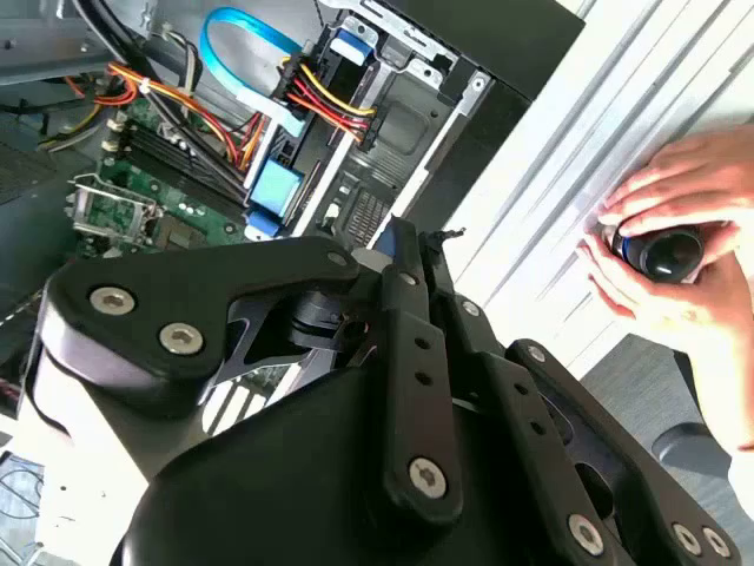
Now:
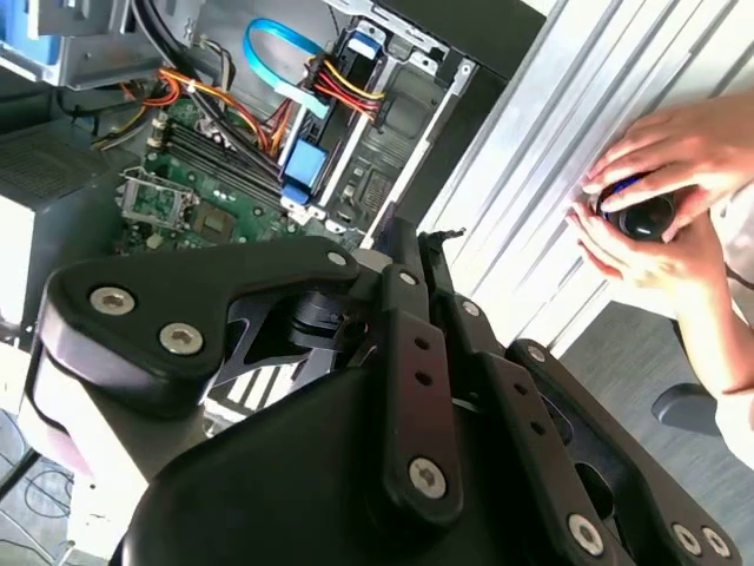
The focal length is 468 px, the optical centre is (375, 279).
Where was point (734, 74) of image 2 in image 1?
out of view
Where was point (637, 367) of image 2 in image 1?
[642, 408]
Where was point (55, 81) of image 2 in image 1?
out of view
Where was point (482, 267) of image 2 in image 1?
hidden
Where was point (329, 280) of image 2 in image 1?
on the gripper
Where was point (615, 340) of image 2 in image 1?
[623, 380]
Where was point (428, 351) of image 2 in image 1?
on the gripper
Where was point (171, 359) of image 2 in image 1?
on the gripper
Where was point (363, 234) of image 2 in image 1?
hidden
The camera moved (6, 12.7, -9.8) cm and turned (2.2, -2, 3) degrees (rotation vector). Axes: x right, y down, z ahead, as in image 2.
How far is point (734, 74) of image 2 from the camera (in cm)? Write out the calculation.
Match in image 1: out of view, so can't triangulate
Depth by eye: about 37.9 cm
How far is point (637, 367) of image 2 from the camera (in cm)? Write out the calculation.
Match in image 1: (642, 408)
Lens distortion: small
Corrected for the turn = (642, 408) rotated by (-2.2, 2, -3) degrees = (674, 415)
Disparity in y = 415 - 367 = 48 px
Pixels from centre = 415 - 279 = 136 px
Depth = (focal length * move down - pixels from centre * move ahead) / disparity = (468 * 12.7 - 136 * (-9.8)) / 48 = (5943.6 - (-1332.8)) / 48 = 7276.4 / 48 = 151.6 cm
